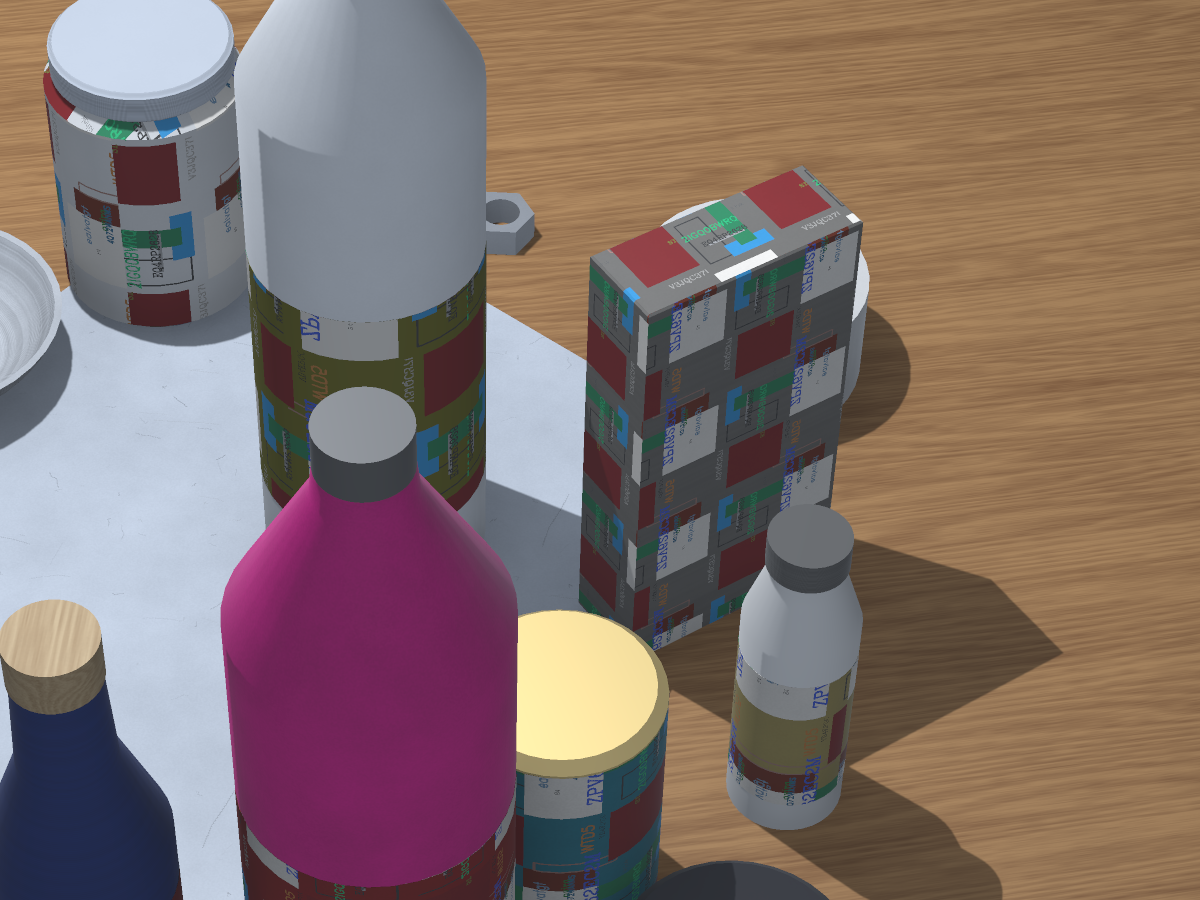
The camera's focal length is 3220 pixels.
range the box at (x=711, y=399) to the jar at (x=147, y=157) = 275 mm
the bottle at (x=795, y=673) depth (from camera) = 1128 mm
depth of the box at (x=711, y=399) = 1164 mm
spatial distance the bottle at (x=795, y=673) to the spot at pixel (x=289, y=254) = 231 mm
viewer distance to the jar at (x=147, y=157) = 1292 mm
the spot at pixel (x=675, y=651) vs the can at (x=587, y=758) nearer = the can at (x=587, y=758)
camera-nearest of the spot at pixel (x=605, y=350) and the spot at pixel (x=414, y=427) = the spot at pixel (x=414, y=427)
